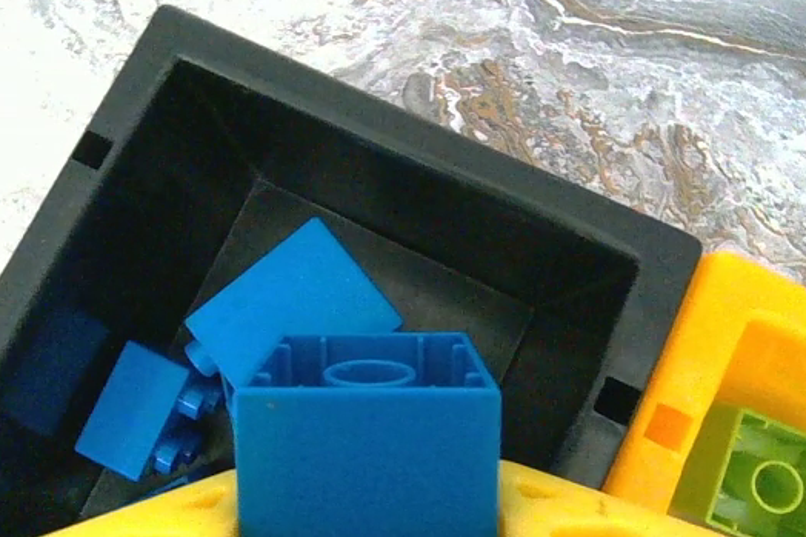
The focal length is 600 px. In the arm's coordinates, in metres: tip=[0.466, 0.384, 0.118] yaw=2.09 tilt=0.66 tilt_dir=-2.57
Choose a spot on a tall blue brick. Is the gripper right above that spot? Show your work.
Tall blue brick: pixel (369, 513)
Where the gripper would land: (370, 494)
Gap right in the picture ~ 0.001 m
Gap up in the picture ~ 0.002 m
Picture right, in the arm's axes = (cos(yaw), sin(yaw)) = (cos(2.09), sin(2.09)) = (-0.496, 0.868)
Picture up, in the arm's axes = (-sin(yaw), cos(yaw)) = (-0.868, -0.496)
Move = gap right * picture right + gap up * picture up = 0.001 * (-0.496, 0.868) + 0.002 * (-0.868, -0.496) = (-0.002, 0.000) m
Target = tip + move = (0.466, 0.384) + (-0.002, 0.000) = (0.464, 0.384) m
Length of the move = sqrt((-0.002)**2 + 0.000**2) = 0.002 m
Lined up (within 0.02 m)? 0.002 < 0.02, so yes
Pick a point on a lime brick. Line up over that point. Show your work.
Lime brick: pixel (777, 490)
Where the gripper would land: (370, 494)
Gap right in the picture ~ 0.103 m
Gap up in the picture ~ -0.012 m
Picture right, in the arm's axes = (cos(yaw), sin(yaw)) = (cos(2.09), sin(2.09)) = (-0.496, 0.868)
Picture up, in the arm's axes = (-sin(yaw), cos(yaw)) = (-0.868, -0.496)
Move = gap right * picture right + gap up * picture up = 0.103 * (-0.496, 0.868) + (-0.012) * (-0.868, -0.496) = (-0.041, 0.095) m
Target = tip + move = (0.466, 0.384) + (-0.041, 0.095) = (0.425, 0.479) m
Length of the move = sqrt((-0.041)**2 + 0.095**2) = 0.103 m
Lined up to begin with (within 0.02 m)? 0.103 >= 0.02, so no
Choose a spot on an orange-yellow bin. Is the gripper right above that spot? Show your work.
Orange-yellow bin: pixel (749, 336)
Where the gripper would land: (370, 494)
Gap right in the picture ~ 0.074 m
Gap up in the picture ~ 0.025 m
Picture right, in the arm's axes = (cos(yaw), sin(yaw)) = (cos(2.09), sin(2.09)) = (-0.496, 0.868)
Picture up, in the arm's axes = (-sin(yaw), cos(yaw)) = (-0.868, -0.496)
Move = gap right * picture right + gap up * picture up = 0.074 * (-0.496, 0.868) + 0.025 * (-0.868, -0.496) = (-0.058, 0.052) m
Target = tip + move = (0.466, 0.384) + (-0.058, 0.052) = (0.408, 0.436) m
Length of the move = sqrt((-0.058)**2 + 0.052**2) = 0.078 m
Lined up (within 0.02 m)? 0.078 >= 0.02, so no
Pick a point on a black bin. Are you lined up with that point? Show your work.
Black bin: pixel (408, 143)
Where the gripper would land: (370, 494)
Gap right in the picture ~ 0.008 m
Gap up in the picture ~ 0.064 m
Picture right, in the arm's axes = (cos(yaw), sin(yaw)) = (cos(2.09), sin(2.09)) = (-0.496, 0.868)
Picture up, in the arm's axes = (-sin(yaw), cos(yaw)) = (-0.868, -0.496)
Move = gap right * picture right + gap up * picture up = 0.008 * (-0.496, 0.868) + 0.064 * (-0.868, -0.496) = (-0.060, -0.025) m
Target = tip + move = (0.466, 0.384) + (-0.060, -0.025) = (0.406, 0.359) m
Length of the move = sqrt((-0.060)**2 + (-0.025)**2) = 0.065 m
Lined up (within 0.02 m)? 0.065 >= 0.02, so no
